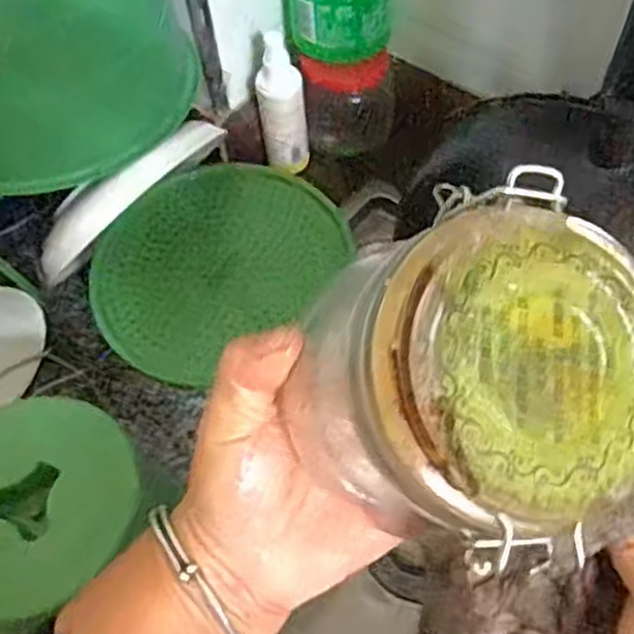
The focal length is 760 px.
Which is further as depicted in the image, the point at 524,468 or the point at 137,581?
the point at 137,581

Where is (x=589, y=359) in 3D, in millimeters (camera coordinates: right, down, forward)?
(76, 12, 206)

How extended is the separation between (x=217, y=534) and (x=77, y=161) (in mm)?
294

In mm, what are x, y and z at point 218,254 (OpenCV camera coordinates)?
(-70, -44, 544)

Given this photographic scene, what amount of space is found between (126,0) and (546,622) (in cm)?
40.3

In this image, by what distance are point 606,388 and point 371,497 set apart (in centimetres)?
11.8

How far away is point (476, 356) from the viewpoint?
0.651 feet

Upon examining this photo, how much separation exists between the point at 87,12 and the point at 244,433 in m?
0.29

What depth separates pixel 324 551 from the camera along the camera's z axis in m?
0.29

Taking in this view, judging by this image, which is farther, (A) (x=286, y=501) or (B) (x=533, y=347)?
(A) (x=286, y=501)

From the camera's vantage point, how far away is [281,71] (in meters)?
0.62

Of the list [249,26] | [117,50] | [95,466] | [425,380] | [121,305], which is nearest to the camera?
[425,380]

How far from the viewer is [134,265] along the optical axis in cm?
53.6

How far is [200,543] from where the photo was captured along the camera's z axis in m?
0.28

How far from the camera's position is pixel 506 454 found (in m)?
0.20

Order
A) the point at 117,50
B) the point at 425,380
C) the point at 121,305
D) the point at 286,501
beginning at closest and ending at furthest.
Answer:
the point at 425,380 < the point at 286,501 < the point at 117,50 < the point at 121,305

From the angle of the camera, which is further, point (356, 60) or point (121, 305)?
point (356, 60)

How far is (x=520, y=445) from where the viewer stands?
0.20 meters

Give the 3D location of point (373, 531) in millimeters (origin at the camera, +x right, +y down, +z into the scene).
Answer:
(23, 85, 298)

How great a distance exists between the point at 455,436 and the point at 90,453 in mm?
289

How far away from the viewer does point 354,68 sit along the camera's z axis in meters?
0.63

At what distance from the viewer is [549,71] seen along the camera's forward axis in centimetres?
59.0

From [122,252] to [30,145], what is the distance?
0.320 ft
